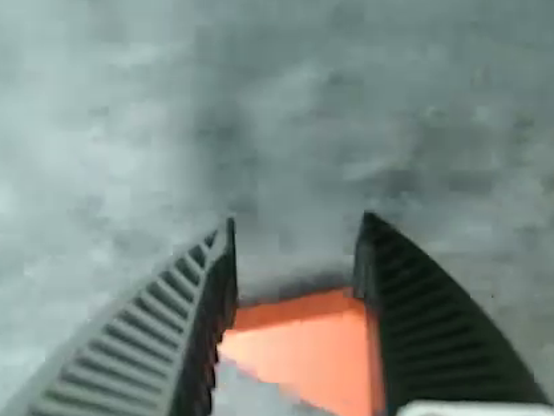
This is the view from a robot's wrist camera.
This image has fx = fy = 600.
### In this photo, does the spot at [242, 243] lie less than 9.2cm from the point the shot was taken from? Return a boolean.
False

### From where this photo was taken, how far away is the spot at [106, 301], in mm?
I'd estimate 133mm.

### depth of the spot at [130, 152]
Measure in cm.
It's 11.7cm away.

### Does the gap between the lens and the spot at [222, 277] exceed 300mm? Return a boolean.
False

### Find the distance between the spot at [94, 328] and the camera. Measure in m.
Close to 0.097m.

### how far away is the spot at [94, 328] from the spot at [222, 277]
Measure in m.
Roughly 0.026m.

